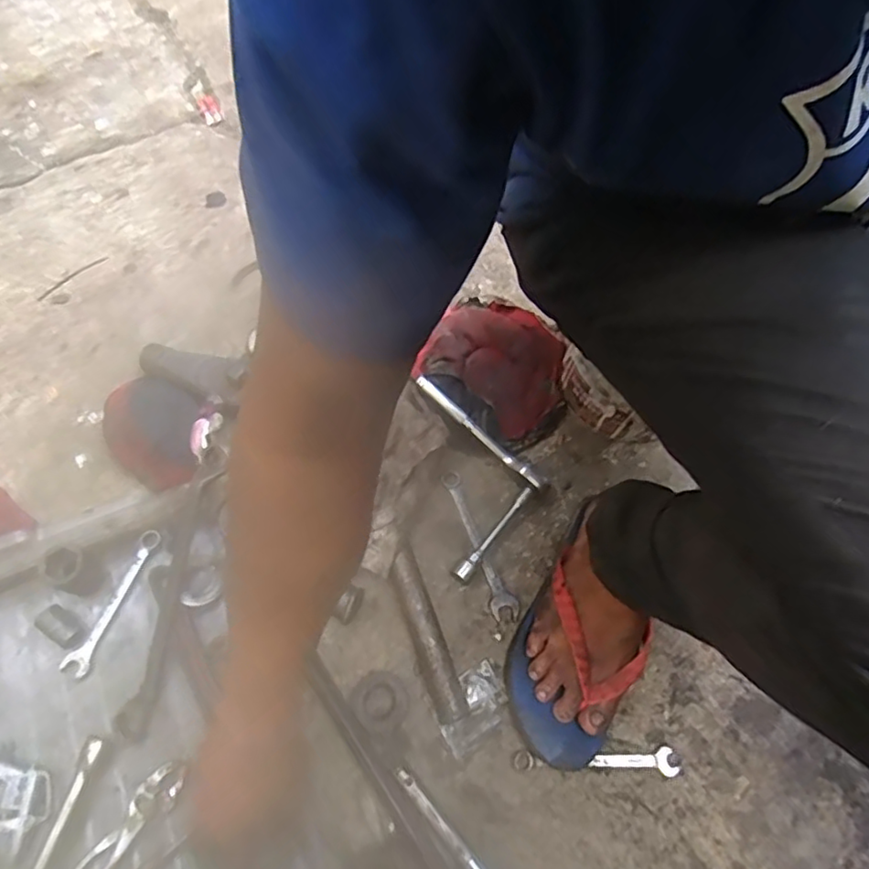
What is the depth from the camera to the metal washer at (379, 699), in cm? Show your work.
Opposite edges: (380, 670), (379, 734)
Actual size across the line of sight ~ 6.1 cm
Size in pixels = sqrt((380 - 379)**2 + (734 - 670)**2) = 64 px
Focal length ~ 610 px
Depth = focal length * actual size / size in pixels = 610 * 6.1 / 64 = 58.1 cm
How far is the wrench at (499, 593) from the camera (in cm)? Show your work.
Opposite edges: (443, 477), (512, 623)
Actual size across the line of sight ~ 17.3 cm
Size in pixels = sqrt((512 - 443)**2 + (623 - 477)**2) = 161 px
Depth = focal length * actual size / size in pixels = 610 * 17.3 / 161 = 65.5 cm
